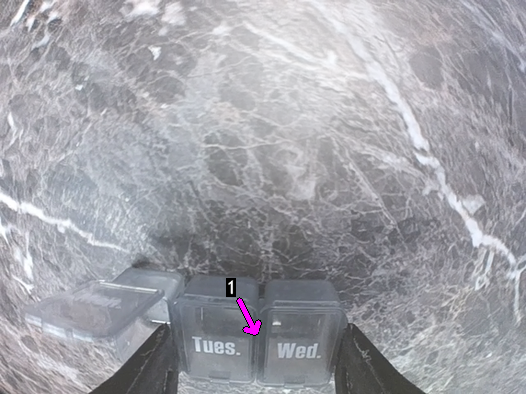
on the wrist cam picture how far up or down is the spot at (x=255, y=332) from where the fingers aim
1.2cm up
